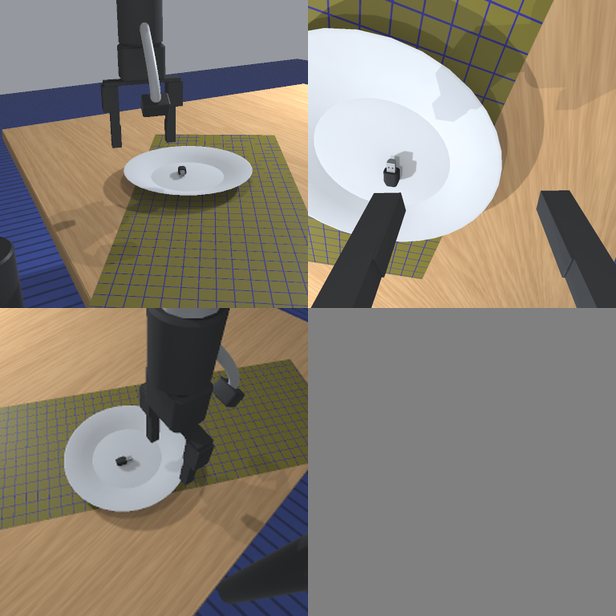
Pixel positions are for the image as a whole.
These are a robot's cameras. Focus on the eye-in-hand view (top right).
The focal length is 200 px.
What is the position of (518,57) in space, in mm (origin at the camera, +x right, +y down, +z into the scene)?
(42, -72, 149)

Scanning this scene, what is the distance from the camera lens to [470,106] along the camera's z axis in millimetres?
152

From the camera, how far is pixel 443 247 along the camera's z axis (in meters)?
0.300

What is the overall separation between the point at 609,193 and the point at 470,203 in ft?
0.535

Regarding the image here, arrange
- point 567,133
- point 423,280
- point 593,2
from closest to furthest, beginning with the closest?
point 593,2 → point 567,133 → point 423,280

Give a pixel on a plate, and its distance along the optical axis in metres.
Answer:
[401,122], 0.176 metres

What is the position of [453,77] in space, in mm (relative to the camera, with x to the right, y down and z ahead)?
(-6, -53, 138)

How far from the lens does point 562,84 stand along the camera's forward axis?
0.525ft

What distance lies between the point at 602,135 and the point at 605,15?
0.325 feet

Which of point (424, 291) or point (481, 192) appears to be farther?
point (424, 291)

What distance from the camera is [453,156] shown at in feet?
0.643

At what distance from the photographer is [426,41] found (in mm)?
143

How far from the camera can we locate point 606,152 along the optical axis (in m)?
0.198

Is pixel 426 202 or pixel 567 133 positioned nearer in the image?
pixel 567 133

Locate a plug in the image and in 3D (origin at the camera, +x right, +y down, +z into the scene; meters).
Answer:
[391,173], at (-0.069, 0.020, 0.196)

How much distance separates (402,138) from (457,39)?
0.095 meters

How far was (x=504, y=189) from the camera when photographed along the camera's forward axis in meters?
0.229

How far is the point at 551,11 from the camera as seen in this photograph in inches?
5.23

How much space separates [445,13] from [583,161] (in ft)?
0.605
